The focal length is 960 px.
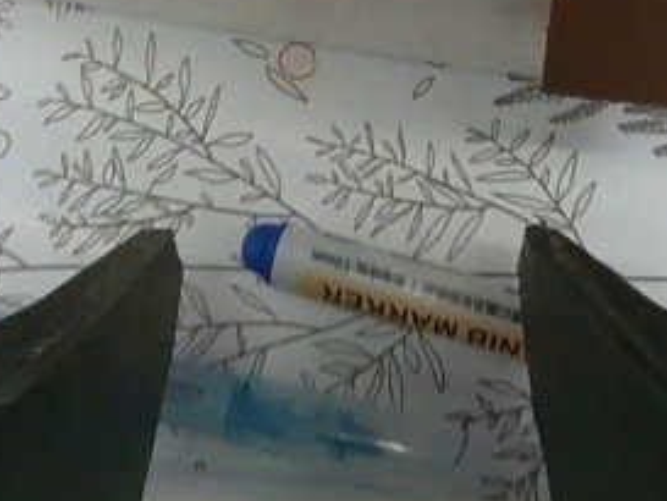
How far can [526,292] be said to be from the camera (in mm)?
148

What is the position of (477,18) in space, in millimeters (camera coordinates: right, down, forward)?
(23, -36, 147)

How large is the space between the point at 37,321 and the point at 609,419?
0.201ft

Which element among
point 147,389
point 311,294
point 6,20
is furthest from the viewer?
point 6,20

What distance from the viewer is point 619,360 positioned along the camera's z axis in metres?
0.096

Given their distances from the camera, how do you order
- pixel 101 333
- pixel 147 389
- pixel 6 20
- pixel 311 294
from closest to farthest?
pixel 101 333
pixel 147 389
pixel 311 294
pixel 6 20

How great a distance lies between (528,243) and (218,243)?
0.061 metres

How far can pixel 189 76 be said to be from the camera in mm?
184

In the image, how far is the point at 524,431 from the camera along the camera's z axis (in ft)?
0.551

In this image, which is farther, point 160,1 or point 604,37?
point 160,1

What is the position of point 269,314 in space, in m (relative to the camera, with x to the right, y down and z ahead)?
(-0.011, 0.011, 0.177)

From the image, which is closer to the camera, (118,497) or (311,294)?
(118,497)

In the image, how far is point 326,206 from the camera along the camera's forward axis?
17.7 centimetres

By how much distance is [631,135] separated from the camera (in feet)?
0.556

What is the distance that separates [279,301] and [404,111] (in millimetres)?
42

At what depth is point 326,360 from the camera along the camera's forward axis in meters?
0.175

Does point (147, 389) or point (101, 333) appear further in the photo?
point (147, 389)

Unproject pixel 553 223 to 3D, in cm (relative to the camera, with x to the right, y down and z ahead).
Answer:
(3.9, -0.5, 17.0)

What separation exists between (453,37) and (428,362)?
0.057 metres

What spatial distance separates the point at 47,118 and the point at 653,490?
0.140m

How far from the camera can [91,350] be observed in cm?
10.5

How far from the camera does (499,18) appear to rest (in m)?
0.145
